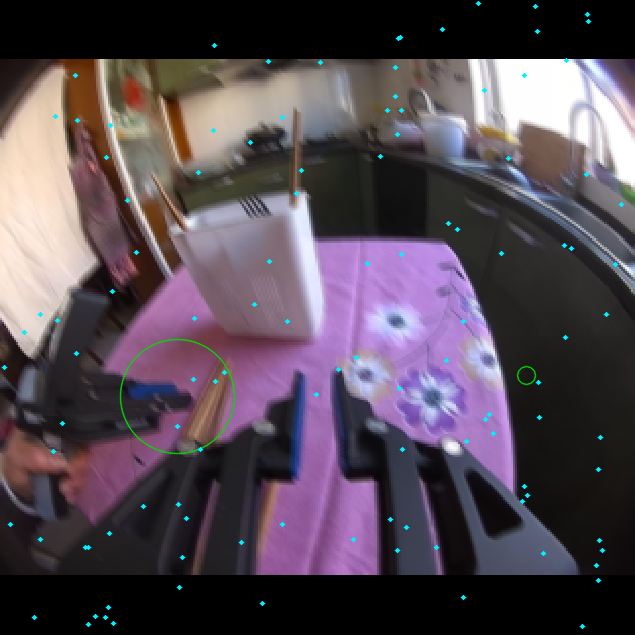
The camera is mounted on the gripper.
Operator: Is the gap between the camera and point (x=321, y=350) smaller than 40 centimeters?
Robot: yes
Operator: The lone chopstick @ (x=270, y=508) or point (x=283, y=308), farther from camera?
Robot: point (x=283, y=308)
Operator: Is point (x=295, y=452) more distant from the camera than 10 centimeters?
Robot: no
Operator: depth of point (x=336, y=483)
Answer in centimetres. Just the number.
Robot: 17.1
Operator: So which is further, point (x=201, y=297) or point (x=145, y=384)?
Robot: point (x=201, y=297)
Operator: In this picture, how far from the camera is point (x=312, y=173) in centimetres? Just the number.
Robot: 146.4
